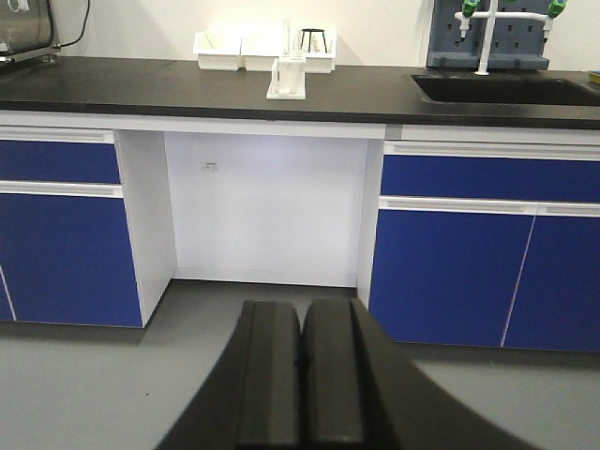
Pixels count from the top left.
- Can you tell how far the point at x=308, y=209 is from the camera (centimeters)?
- Approximately 159 centimeters.
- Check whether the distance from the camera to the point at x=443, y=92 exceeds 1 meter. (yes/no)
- Yes
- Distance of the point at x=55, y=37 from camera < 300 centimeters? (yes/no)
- Yes
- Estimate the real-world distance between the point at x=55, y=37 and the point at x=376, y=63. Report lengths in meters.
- My estimate is 1.16 meters.
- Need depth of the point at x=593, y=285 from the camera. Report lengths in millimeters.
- Estimated at 1247 millimeters.
